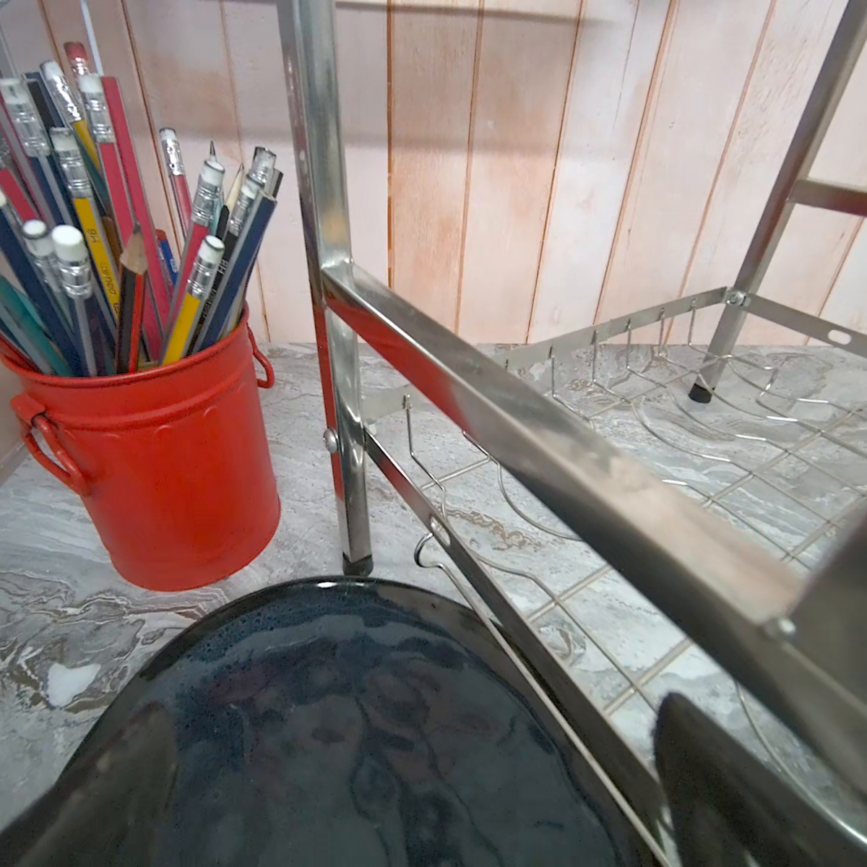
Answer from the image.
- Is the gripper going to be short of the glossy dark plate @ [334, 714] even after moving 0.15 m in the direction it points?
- no
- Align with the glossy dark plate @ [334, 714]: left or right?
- left
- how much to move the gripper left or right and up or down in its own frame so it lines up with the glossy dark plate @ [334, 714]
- left by 0.029 m, down by 0.087 m
